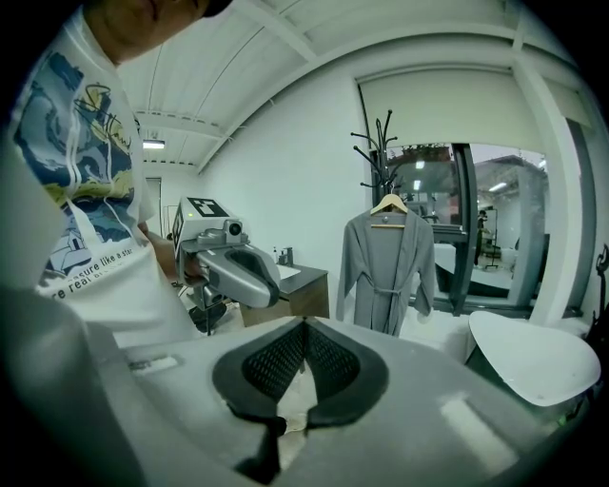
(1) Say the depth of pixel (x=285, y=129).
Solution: 126cm
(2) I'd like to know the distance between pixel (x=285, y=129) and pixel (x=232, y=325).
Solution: 205cm
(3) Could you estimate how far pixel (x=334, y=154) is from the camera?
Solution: 101cm
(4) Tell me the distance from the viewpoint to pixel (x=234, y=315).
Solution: 134cm
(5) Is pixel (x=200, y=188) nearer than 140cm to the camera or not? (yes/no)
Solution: no
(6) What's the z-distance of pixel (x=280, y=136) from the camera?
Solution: 132cm
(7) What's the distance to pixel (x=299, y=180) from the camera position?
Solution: 121cm
